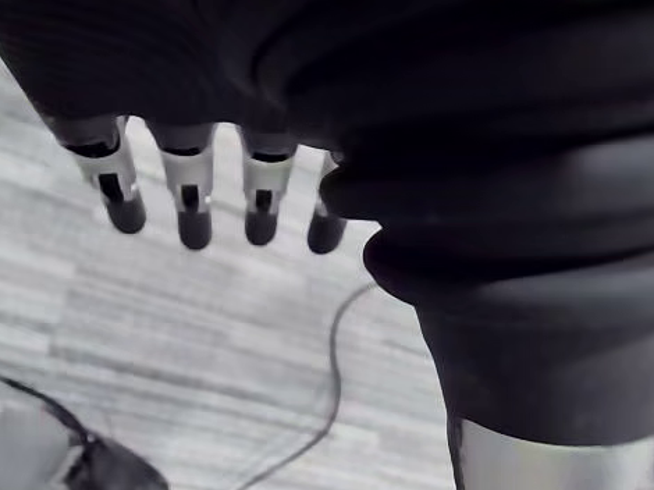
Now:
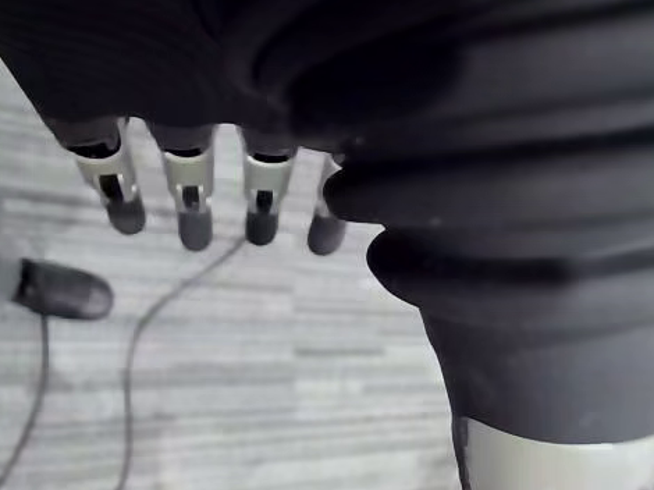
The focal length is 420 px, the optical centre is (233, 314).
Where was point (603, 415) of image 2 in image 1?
on the gripper
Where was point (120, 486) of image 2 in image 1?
out of view
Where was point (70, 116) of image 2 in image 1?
on the gripper
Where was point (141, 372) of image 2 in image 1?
out of view
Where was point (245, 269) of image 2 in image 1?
[321, 470]
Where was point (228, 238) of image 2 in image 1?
[305, 432]
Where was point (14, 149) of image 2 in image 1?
[107, 316]
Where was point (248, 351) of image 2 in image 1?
out of view
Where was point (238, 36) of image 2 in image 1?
on the gripper
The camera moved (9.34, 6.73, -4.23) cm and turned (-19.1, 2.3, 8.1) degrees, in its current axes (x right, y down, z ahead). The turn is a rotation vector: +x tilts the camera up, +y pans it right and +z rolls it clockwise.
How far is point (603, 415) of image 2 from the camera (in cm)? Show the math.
In image 1: it moves with the camera, so can't triangulate
Estimated depth ≈ 6.5 cm
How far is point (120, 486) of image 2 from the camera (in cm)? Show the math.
In image 1: out of view, so can't triangulate
Estimated depth ≈ 58.3 cm
